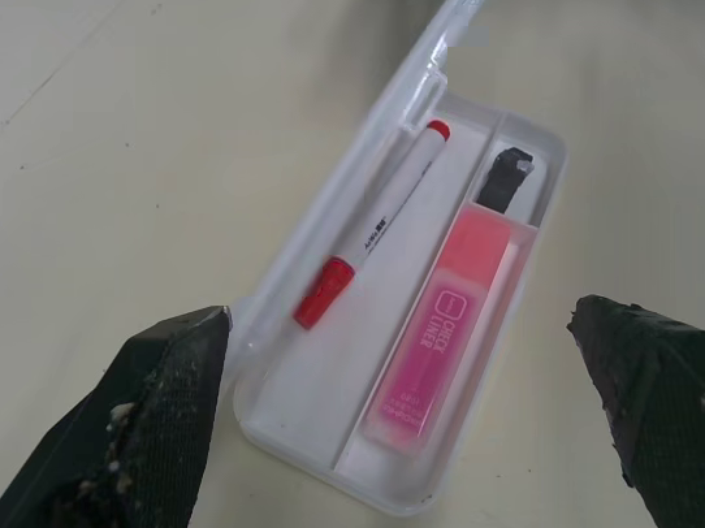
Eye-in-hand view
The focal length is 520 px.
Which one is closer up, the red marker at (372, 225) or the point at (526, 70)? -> The red marker at (372, 225) is closer to the camera.
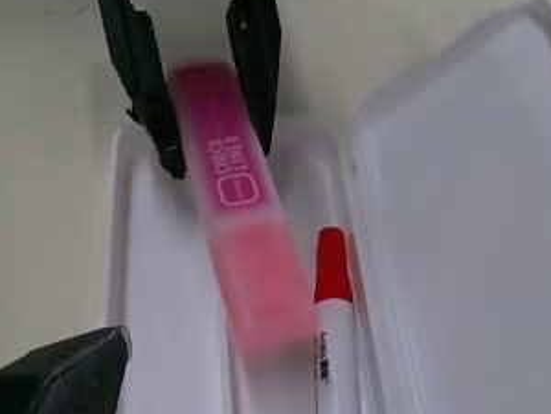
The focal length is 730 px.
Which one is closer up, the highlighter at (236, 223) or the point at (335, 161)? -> The highlighter at (236, 223) is closer to the camera.
